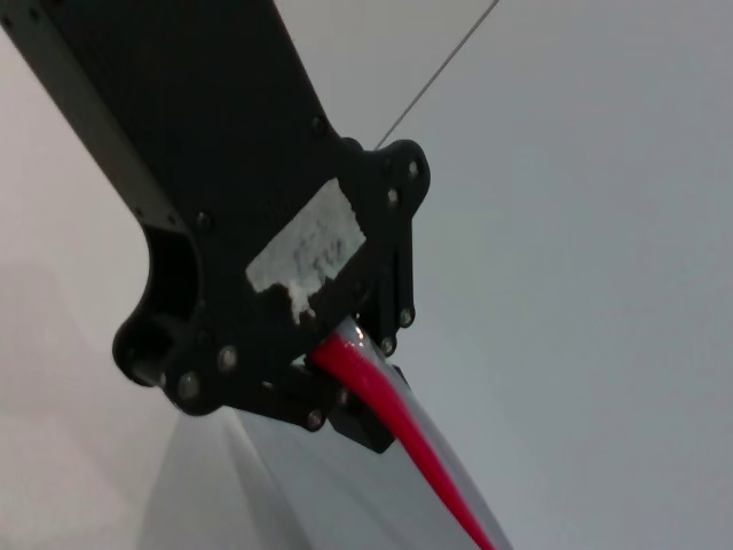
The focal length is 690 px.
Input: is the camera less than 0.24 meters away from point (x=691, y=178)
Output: No
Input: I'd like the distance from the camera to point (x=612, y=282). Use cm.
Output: 36.6 centimeters
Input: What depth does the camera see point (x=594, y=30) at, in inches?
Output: 15.0 inches
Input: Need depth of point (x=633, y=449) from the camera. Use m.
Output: 0.358 meters
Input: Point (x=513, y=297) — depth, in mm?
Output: 394 millimeters
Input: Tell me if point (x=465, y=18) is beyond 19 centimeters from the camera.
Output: Yes
